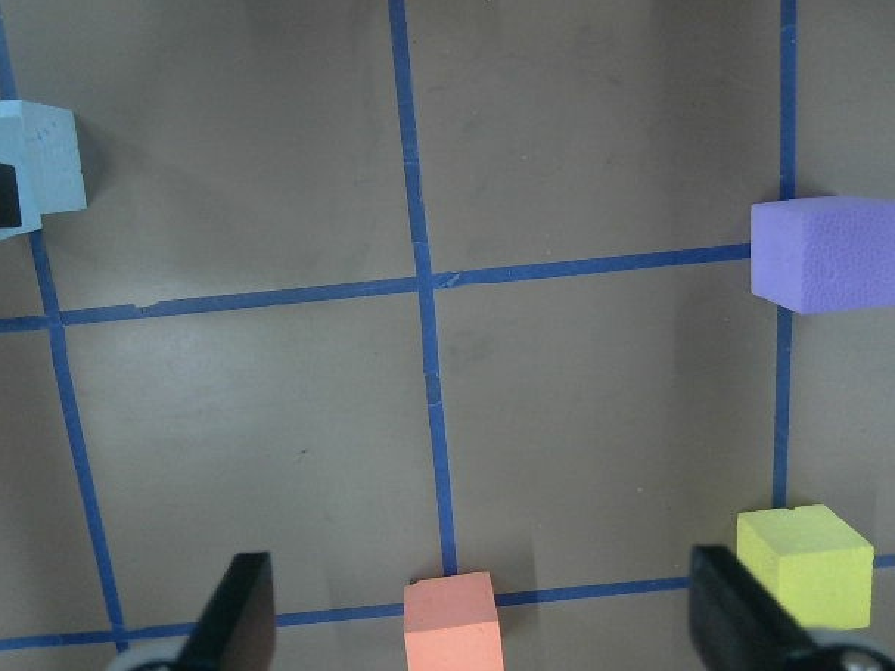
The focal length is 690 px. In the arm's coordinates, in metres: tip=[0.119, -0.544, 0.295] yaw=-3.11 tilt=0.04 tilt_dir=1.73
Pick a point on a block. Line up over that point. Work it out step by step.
Block: pixel (822, 249)
Spot straight below the gripper: (442, 336)
Gap right in the image ≈ 0.210 m
Gap up in the image ≈ 0.054 m
Image right, in the arm's axes = (cos(yaw), sin(yaw)) = (cos(-3.11), sin(-3.11)) = (-1.000, -0.032)
Image up, in the arm's axes = (-sin(yaw), cos(yaw)) = (0.032, -1.000)
Move = gap right × image right + gap up × image up = 0.210 × (-1.000, -0.032) + 0.054 × (0.032, -1.000) = (-0.208, -0.061) m
Target = tip + move = (0.119, -0.544) + (-0.208, -0.061) = (-0.089, -0.605) m
Distance to move = √((-0.208)² + (-0.061)²) = 0.217 m
Lined up before the move (within 0.02 m)? 0.217 ≥ 0.02, so no
